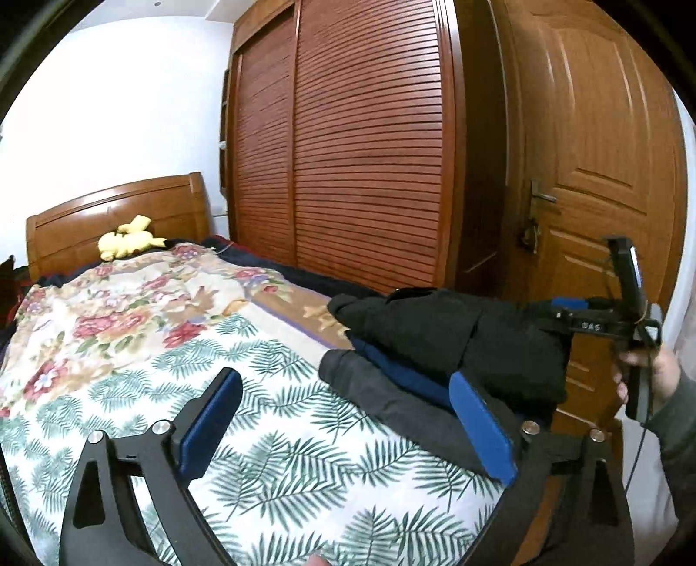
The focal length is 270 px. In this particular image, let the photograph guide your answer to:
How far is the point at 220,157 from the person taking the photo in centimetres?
146.6

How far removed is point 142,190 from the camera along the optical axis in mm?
1240

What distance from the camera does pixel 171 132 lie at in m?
1.213

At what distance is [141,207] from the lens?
1257 millimetres

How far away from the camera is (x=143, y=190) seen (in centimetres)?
124.4

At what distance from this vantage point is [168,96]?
109.5cm

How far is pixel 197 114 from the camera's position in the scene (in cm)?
125.8

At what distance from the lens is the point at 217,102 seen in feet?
4.238

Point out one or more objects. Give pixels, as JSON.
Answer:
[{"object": "wooden headboard", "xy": [109, 213]}, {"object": "yellow plush toy", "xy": [128, 242]}, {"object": "folded navy garment", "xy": [400, 375]}, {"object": "floral quilt", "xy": [131, 305]}, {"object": "palm-print bedspread", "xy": [261, 436]}, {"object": "wooden room door", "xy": [600, 174]}]
